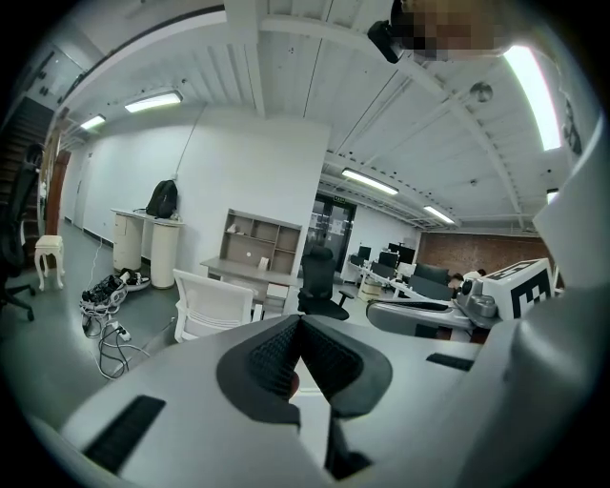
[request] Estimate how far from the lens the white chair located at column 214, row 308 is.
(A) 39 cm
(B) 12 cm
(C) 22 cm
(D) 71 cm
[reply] (D) 71 cm
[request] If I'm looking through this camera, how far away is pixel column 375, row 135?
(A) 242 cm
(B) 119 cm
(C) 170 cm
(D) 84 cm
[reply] (C) 170 cm
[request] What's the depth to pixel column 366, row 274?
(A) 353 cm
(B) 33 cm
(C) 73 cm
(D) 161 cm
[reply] (A) 353 cm
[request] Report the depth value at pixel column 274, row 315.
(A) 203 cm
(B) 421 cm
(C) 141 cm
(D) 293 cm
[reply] (C) 141 cm
